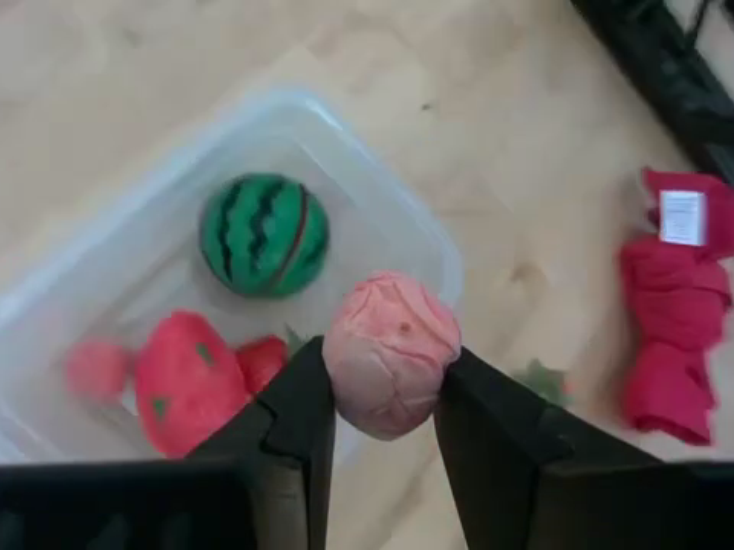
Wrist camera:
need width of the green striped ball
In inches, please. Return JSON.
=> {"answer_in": 2.3}
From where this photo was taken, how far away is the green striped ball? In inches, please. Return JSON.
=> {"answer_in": 8.3}
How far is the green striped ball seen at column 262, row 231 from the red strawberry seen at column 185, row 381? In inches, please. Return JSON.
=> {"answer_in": 2.7}
